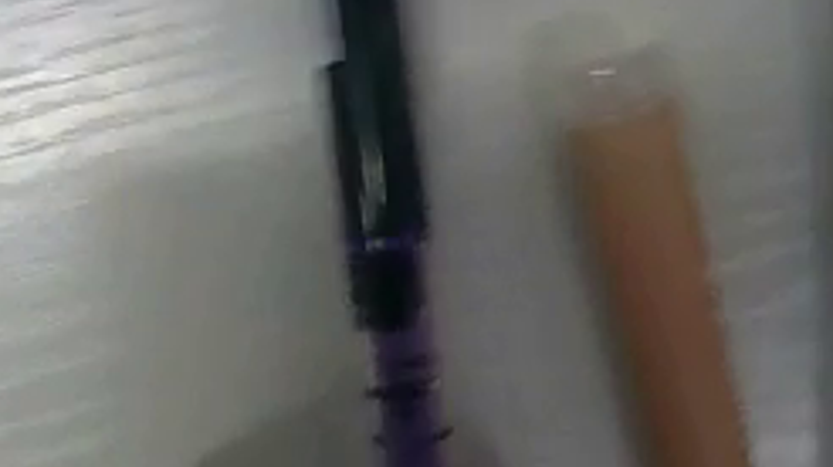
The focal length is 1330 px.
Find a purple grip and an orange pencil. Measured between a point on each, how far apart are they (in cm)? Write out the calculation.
Purple grip: pixel (414, 448), depth: about 14.6 cm
Orange pencil: pixel (672, 373), depth: about 14.5 cm
Difference across the image: about 2.9 cm
Depth difference = 14.6 - 14.5 = 0.1 cm
Straight-line distance = sqrt(difference across the image^2 + depth difference^2) = sqrt(2.9^2 + 0.1^2) = 2.9 cm
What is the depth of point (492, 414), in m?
0.150
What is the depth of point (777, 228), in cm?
14.6
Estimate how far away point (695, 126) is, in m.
0.143
